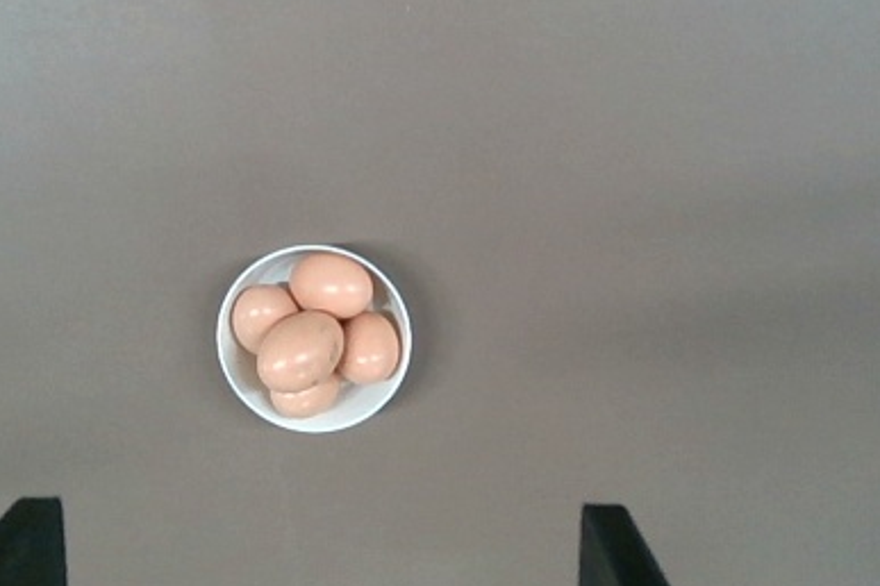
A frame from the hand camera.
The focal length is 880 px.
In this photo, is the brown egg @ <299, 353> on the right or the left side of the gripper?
left

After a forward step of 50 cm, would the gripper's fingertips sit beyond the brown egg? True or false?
true

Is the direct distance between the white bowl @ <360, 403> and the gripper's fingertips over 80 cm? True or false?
false

